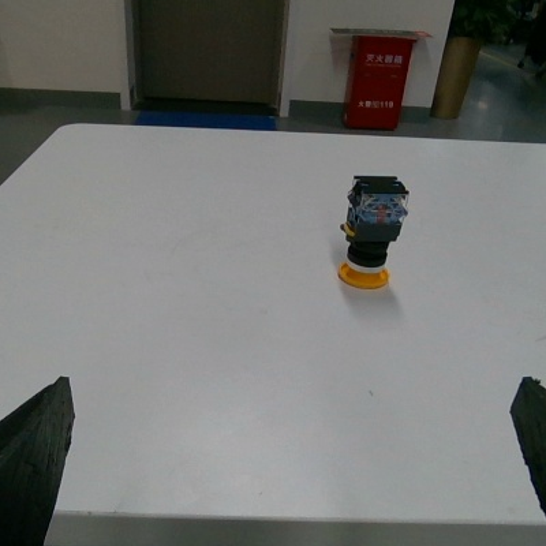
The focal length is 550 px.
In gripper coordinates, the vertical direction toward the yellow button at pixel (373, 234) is down.
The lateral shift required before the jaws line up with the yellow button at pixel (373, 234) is 9 cm to the right.
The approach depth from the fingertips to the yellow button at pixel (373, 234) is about 28 cm.
